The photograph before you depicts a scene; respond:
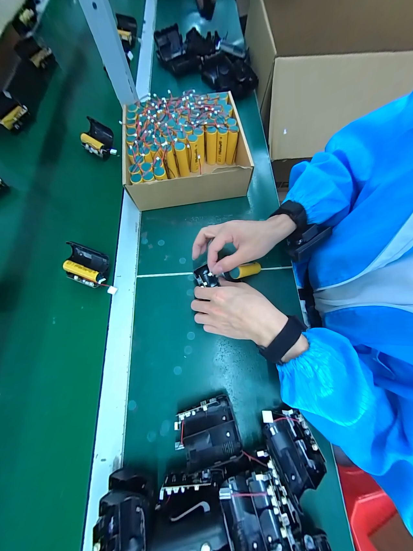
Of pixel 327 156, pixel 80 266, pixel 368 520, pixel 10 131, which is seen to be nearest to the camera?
pixel 327 156

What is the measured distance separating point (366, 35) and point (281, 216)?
3.050 ft

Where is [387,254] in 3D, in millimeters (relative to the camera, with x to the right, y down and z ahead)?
(180, -21, 185)

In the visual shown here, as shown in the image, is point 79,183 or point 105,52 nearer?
point 105,52

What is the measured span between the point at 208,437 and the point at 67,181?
99.8 cm

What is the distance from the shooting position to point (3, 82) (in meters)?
0.551

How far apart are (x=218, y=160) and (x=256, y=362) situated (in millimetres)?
426

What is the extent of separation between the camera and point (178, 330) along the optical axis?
32.3 centimetres

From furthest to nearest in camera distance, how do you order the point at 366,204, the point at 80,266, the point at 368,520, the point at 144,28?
the point at 144,28, the point at 368,520, the point at 80,266, the point at 366,204

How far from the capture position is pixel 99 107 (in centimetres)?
88.6

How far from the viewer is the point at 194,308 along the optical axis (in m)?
0.296

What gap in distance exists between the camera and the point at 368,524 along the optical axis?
1.411 ft

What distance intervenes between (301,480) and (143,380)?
0.248 meters

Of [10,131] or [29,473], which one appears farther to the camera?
[10,131]

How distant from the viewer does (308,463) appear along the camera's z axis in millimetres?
255

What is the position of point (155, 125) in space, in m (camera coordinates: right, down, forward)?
(-0.102, -0.299, 0.372)

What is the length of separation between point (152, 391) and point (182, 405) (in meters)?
0.051

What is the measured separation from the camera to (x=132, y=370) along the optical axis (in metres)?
0.301

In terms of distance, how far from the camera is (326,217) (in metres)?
0.290

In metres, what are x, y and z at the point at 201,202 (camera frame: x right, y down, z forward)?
(-0.012, -0.158, 0.402)

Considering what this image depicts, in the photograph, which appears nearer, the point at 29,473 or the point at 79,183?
the point at 29,473

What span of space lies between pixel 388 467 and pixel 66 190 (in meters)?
1.101

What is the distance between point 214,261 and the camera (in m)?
0.285
